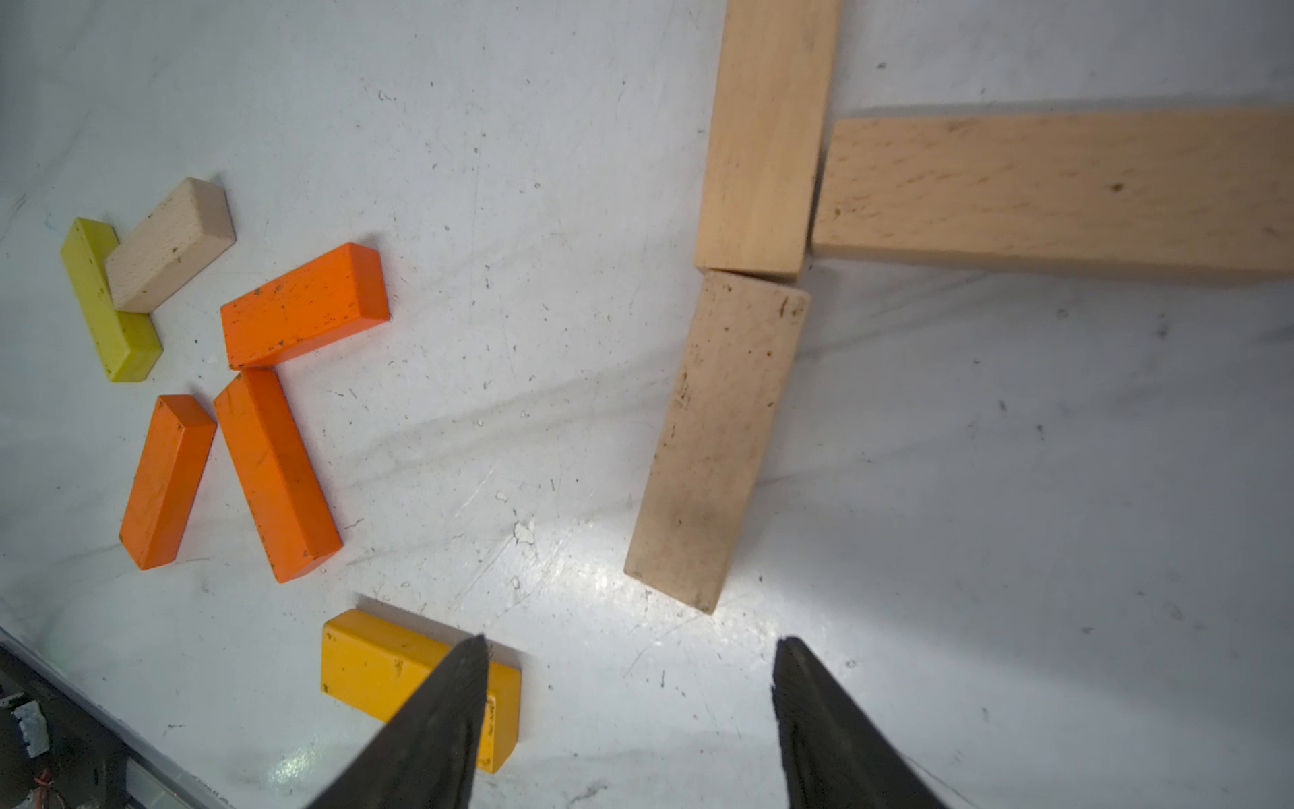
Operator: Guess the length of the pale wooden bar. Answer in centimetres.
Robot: 8.8cm.
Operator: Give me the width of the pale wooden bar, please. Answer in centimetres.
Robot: 2.9cm.
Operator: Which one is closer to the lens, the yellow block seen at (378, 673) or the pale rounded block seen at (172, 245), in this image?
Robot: The yellow block.
